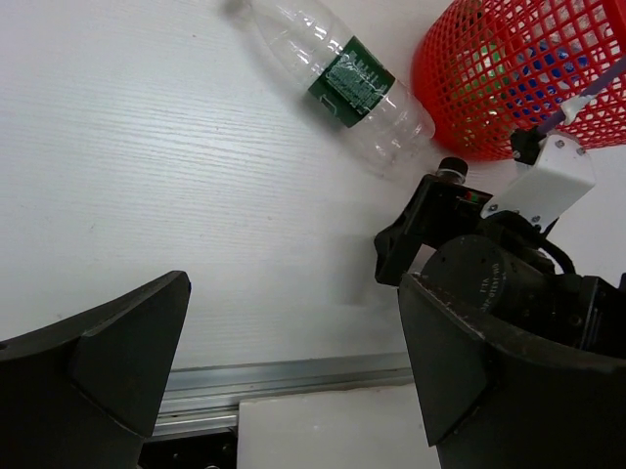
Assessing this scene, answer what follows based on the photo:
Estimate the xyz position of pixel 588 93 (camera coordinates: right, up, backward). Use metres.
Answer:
(0.181, 0.093, -0.243)

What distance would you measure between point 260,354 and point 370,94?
9.82 inches

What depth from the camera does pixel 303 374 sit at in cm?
36.1

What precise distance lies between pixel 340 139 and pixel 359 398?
25.6 cm

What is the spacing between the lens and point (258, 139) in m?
0.355

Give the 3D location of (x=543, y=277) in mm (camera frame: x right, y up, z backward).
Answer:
(125, -21, -200)

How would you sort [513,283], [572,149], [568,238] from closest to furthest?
1. [513,283]
2. [572,149]
3. [568,238]

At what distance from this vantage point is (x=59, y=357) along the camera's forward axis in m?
0.074

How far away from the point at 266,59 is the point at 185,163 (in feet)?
0.420

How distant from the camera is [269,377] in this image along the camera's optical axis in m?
0.349

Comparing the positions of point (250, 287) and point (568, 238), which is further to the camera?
point (568, 238)

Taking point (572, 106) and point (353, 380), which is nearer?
point (572, 106)

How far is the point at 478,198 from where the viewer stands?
0.294 m

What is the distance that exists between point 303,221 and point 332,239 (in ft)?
0.112

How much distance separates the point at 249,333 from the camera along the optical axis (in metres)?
0.344

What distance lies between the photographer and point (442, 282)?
21.3cm

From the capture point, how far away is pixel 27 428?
6.7cm
